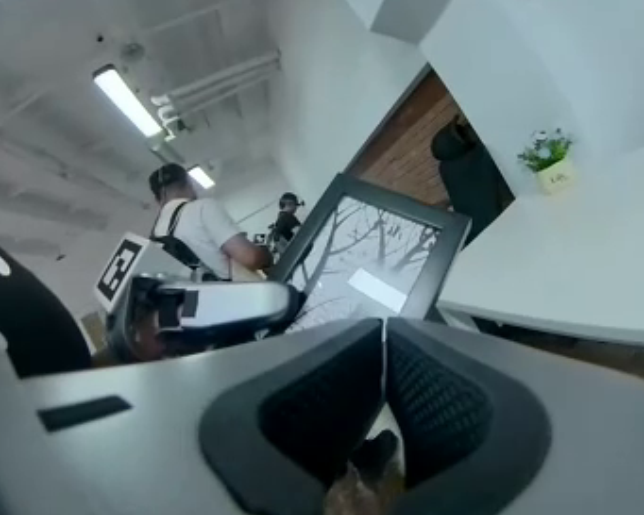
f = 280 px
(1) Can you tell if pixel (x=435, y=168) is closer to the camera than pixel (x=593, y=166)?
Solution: no
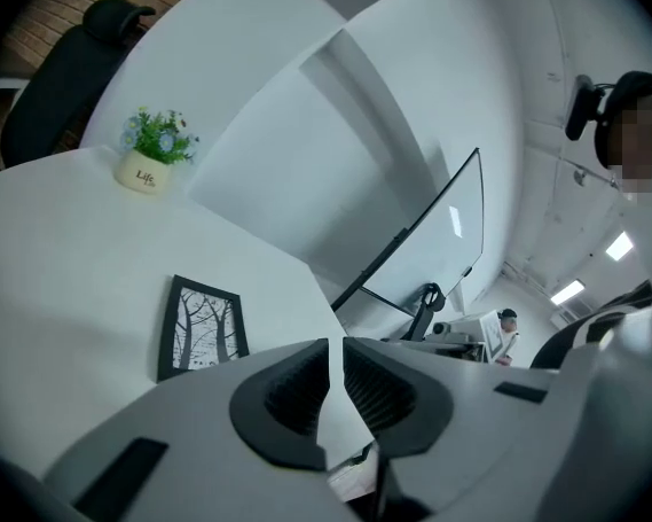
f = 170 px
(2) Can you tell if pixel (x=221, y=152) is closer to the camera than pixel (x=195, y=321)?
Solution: no
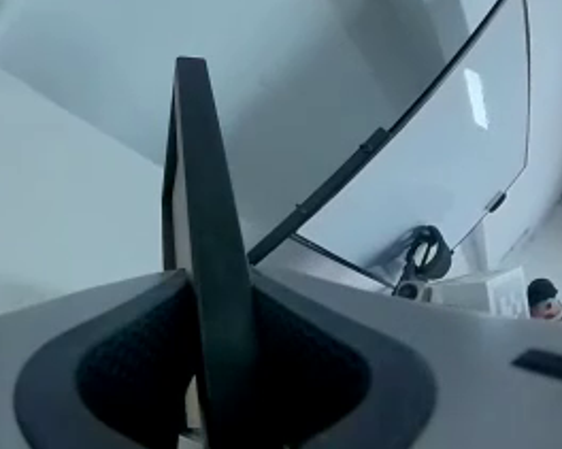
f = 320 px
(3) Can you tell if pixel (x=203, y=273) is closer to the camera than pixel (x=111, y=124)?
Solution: yes
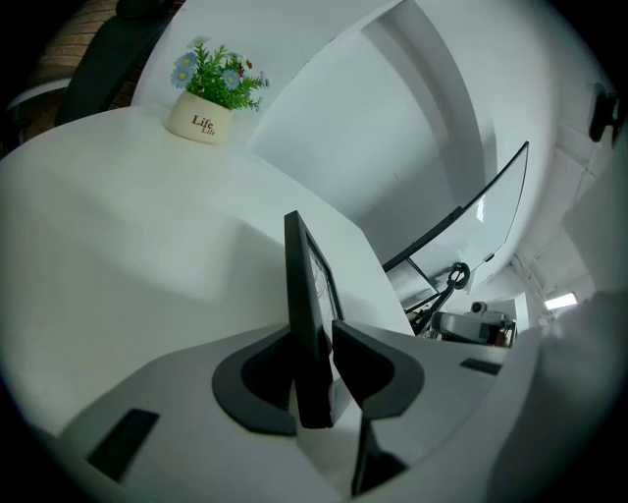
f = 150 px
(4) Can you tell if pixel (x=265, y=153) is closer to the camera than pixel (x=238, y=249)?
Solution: no
